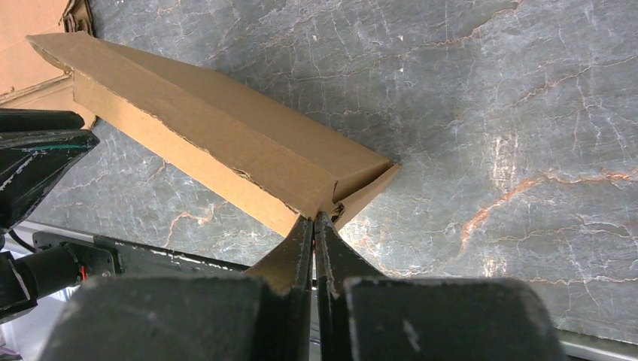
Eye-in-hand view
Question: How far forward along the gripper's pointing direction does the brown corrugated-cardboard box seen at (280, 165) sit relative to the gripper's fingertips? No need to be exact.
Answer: I'd say 0.02 m.

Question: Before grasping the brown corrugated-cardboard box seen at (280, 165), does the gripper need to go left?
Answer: Yes.

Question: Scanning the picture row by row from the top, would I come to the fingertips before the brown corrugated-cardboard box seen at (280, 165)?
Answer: No.

